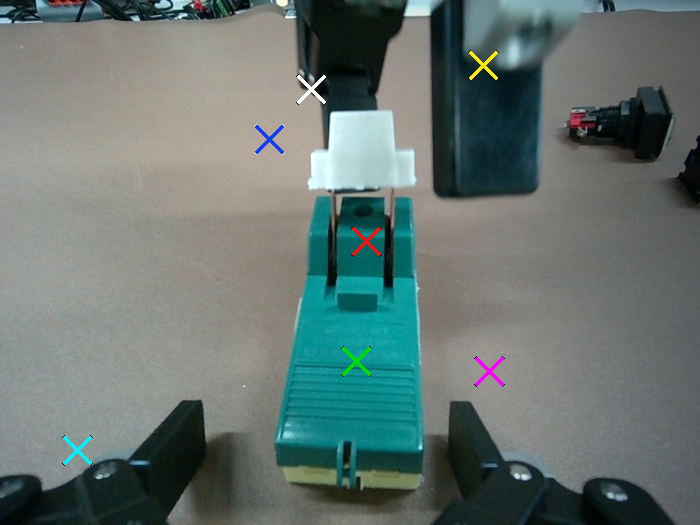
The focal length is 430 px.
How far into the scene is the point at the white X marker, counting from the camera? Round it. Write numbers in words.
seven inches

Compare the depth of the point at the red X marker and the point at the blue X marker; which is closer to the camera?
the point at the red X marker

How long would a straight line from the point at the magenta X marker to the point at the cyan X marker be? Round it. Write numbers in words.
six inches

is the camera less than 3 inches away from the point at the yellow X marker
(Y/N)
N

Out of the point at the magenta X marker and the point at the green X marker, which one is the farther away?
the point at the magenta X marker

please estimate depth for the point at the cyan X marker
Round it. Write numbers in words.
six inches

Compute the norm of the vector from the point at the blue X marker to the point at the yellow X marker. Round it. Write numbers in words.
nine inches

